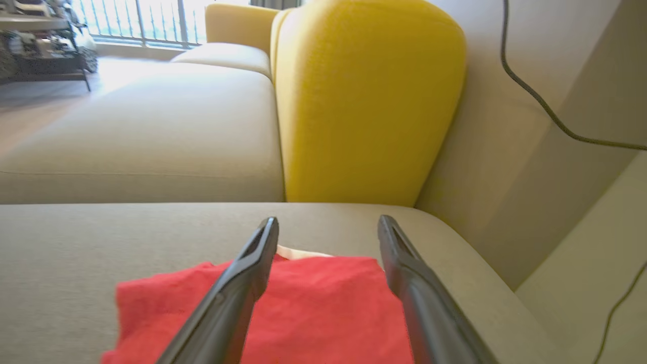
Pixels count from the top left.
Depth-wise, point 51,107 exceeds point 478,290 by one hundred fourteen centimetres.
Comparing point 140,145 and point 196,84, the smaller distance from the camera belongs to point 140,145.
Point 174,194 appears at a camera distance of fifty centimetres.
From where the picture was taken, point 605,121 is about thirty-one centimetres away.
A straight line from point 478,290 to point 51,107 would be two hundred twenty-seven centimetres long.
